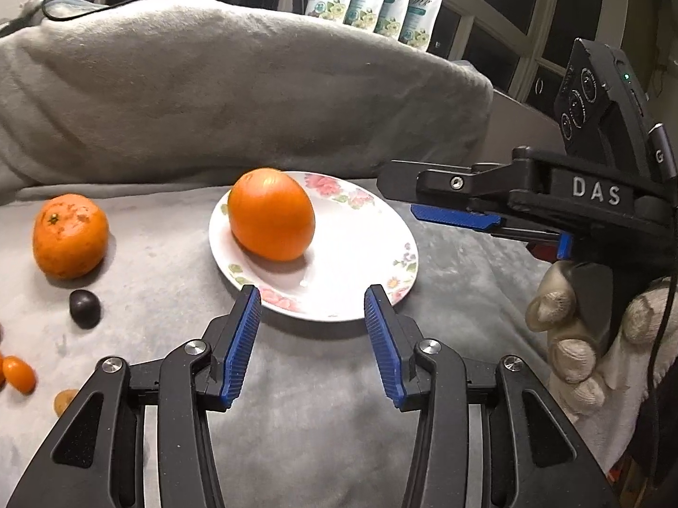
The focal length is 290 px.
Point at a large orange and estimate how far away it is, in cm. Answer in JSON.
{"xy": [271, 220], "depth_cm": 20.3}
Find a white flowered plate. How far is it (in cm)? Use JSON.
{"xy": [366, 263], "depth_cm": 25.6}
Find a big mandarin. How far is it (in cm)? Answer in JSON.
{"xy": [70, 237], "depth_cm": 15.4}
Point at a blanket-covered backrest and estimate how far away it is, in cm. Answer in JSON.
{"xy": [224, 93], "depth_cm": 24.7}
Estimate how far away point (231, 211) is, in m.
0.212
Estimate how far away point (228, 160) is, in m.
0.300
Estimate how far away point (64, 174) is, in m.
0.232
